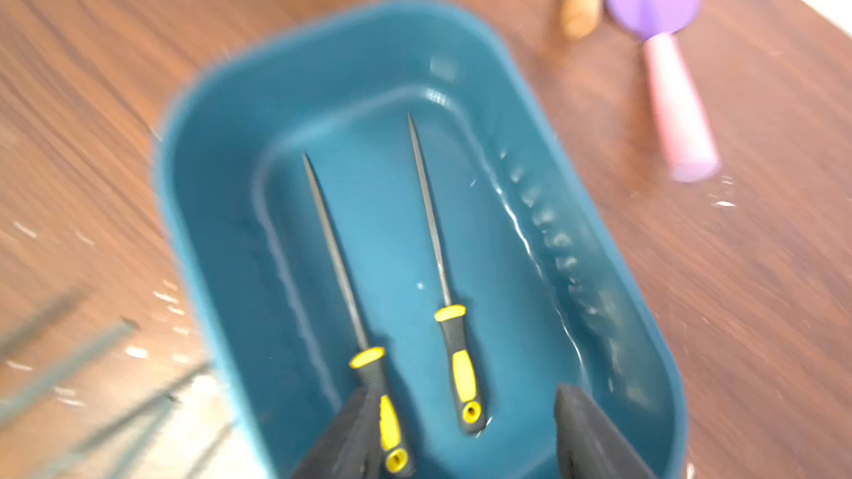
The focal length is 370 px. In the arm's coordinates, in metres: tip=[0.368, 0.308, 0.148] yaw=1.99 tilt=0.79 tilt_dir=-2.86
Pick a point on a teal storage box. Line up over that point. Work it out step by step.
Teal storage box: pixel (324, 92)
Spot straight below the gripper: (426, 365)
Gap right in the image ≈ -0.064 m
Gap up in the image ≈ 0.137 m
Image right, in the arm's axes = (cos(yaw), sin(yaw)) = (cos(1.99), sin(1.99)) = (-0.407, 0.913)
Image up, in the arm's axes = (-sin(yaw), cos(yaw)) = (-0.913, -0.407)
Move = gap right · image right + gap up · image up = -0.064 · (-0.407, 0.913) + 0.137 · (-0.913, -0.407) = (-0.099, -0.114) m
New position = tip + move = (0.368, 0.308) + (-0.099, -0.114) = (0.269, 0.194) m
Distance to move = √((-0.099)² + (-0.114)²) = 0.151 m
Lined up before moving (within 0.02 m)? 0.151 ≥ 0.02, so no
